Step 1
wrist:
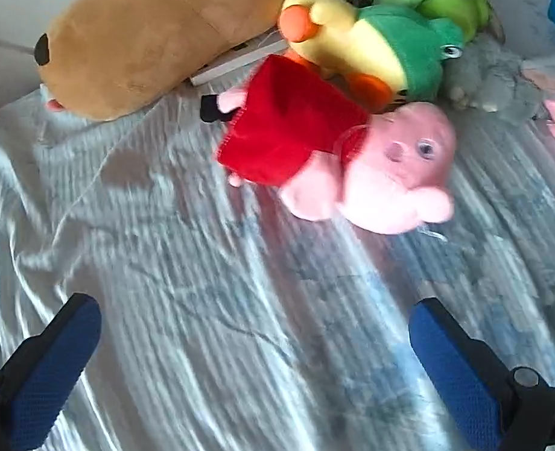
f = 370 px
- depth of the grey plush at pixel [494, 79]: 13.1 in
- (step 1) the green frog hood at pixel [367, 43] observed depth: 11.5 in
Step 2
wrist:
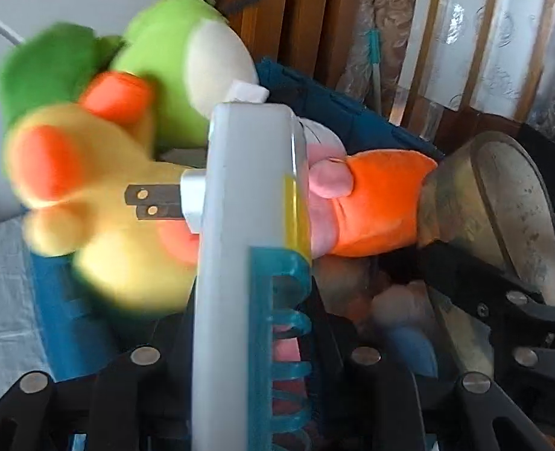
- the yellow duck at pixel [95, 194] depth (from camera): 7.0 in
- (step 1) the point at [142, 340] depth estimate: 10.7 in
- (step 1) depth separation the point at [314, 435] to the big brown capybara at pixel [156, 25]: 1.8 in
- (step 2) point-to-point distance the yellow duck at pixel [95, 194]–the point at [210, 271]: 5.0 in
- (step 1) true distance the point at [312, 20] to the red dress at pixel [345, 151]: 5.0 in
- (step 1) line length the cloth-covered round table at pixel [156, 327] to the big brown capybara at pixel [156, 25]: 10.3 in
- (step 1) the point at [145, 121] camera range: 13.7 in
